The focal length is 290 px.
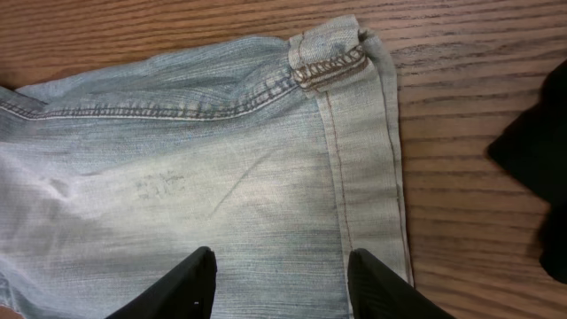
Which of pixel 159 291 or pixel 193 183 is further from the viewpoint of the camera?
pixel 193 183

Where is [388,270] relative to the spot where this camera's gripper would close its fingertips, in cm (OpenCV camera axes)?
(2.8, -0.5, -2.0)

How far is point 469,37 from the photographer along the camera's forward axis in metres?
0.138

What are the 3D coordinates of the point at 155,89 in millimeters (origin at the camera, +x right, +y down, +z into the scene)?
(-83, -45, 188)

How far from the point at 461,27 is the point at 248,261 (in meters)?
0.180

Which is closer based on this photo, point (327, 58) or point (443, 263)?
point (327, 58)

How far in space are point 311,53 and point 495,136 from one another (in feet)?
0.330

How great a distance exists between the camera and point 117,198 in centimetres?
21.5

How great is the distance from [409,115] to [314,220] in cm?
7.9

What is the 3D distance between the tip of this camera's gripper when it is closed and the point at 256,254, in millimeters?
100

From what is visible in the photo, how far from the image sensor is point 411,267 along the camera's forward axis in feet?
0.551

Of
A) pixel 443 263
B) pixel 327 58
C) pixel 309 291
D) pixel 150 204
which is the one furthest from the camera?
pixel 150 204

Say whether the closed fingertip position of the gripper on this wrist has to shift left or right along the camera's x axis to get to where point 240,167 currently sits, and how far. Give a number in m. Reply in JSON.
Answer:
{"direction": "left", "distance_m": 0.025}

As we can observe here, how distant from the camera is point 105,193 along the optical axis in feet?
0.710

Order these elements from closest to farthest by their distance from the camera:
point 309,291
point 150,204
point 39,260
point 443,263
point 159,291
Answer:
point 159,291 → point 443,263 → point 309,291 → point 150,204 → point 39,260

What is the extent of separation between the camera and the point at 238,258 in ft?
0.637

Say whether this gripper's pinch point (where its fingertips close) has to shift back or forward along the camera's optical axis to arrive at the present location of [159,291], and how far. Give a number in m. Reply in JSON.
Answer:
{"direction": "back", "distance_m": 0.032}

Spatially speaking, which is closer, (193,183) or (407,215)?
(407,215)

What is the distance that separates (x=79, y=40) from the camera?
0.223 metres

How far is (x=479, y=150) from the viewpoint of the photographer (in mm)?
145

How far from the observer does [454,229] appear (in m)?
0.156

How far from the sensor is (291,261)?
18.2cm

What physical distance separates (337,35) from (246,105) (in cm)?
6.0

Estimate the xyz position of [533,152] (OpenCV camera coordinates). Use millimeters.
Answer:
(115, -2, 129)

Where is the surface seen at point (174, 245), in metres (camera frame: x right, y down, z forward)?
(-0.078, 0.064, 0.210)

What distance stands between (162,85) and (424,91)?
0.159 m

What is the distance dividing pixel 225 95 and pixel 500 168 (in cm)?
15.2
